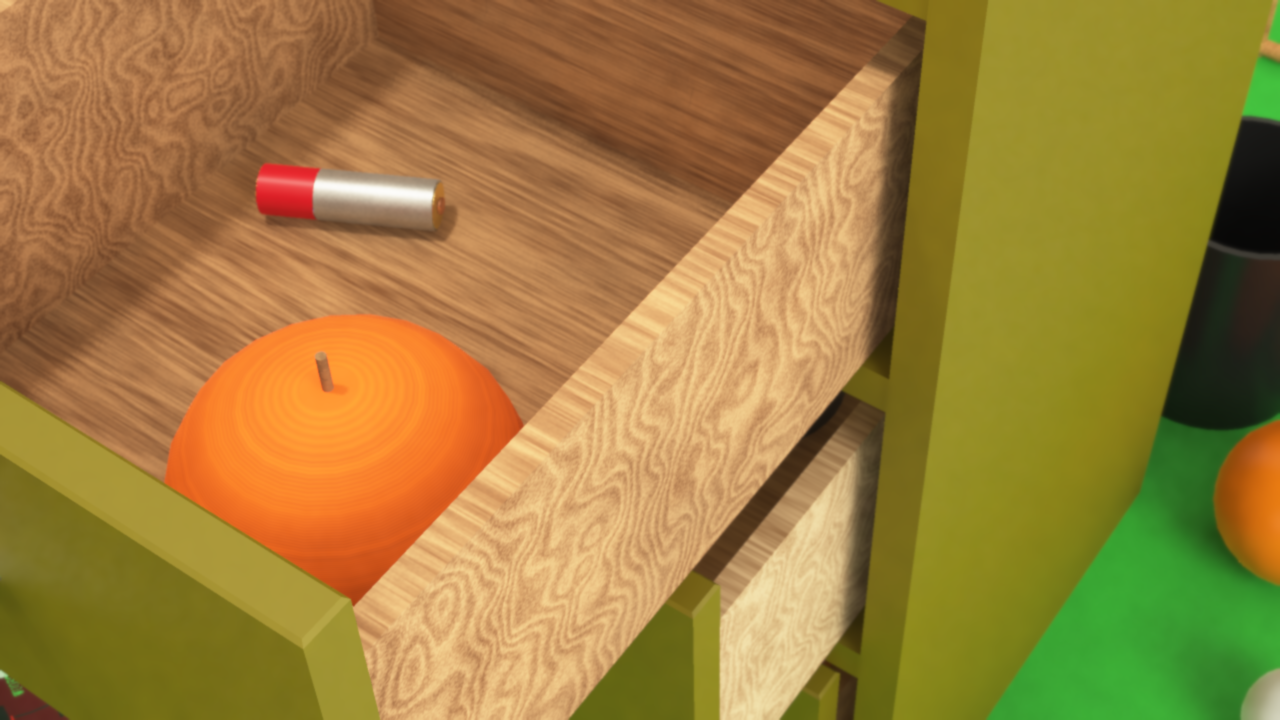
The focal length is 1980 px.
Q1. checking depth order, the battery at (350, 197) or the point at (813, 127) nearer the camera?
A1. The point at (813, 127)

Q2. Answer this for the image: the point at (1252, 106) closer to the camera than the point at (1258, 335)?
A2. No

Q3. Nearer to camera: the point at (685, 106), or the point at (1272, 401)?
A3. The point at (685, 106)

